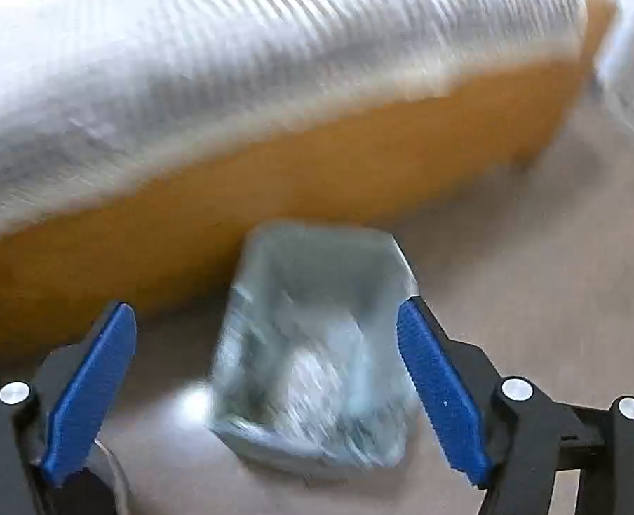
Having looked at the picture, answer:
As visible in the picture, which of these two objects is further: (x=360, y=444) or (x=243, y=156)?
(x=360, y=444)

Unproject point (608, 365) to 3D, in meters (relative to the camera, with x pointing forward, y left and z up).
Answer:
(0.684, -0.569, -0.231)

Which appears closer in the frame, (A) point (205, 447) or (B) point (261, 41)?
(B) point (261, 41)

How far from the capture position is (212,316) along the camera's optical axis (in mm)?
682

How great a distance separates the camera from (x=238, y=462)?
0.581 meters

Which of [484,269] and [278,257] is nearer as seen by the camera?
[278,257]

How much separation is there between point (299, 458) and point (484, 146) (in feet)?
1.854

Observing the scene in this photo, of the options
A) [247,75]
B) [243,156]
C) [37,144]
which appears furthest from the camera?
[243,156]

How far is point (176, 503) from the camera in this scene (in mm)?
538

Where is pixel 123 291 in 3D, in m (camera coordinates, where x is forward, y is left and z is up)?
(0.535, 0.255, -0.051)

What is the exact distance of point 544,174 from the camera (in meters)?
0.907

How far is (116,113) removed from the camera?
0.292m

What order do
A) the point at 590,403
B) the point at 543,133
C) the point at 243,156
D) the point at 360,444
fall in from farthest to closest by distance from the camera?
the point at 543,133 → the point at 590,403 → the point at 360,444 → the point at 243,156

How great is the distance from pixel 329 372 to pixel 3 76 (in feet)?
1.755

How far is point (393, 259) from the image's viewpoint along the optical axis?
57.3 cm

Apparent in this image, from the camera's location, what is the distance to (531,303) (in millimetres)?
742

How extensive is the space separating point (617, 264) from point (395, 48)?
76.8 centimetres

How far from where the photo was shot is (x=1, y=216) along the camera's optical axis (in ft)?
0.982

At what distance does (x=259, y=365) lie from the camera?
57.7 centimetres

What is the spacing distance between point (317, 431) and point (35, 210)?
44.2 cm

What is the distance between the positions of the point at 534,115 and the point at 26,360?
3.209ft

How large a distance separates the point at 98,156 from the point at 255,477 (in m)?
0.493

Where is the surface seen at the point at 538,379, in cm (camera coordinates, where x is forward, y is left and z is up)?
(67.1, -39.1, -22.4)
